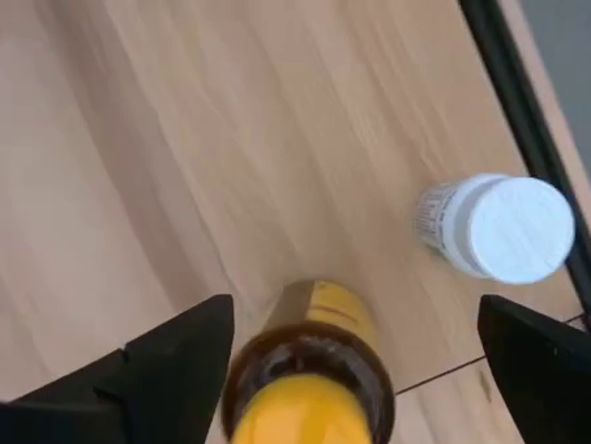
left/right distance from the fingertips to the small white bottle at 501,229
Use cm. right by 6.1 centimeters
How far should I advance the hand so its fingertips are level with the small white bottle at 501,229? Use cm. 6.1 centimeters
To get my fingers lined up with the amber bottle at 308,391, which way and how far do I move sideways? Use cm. left by 1.4 centimeters
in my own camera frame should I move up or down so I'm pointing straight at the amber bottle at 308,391 down
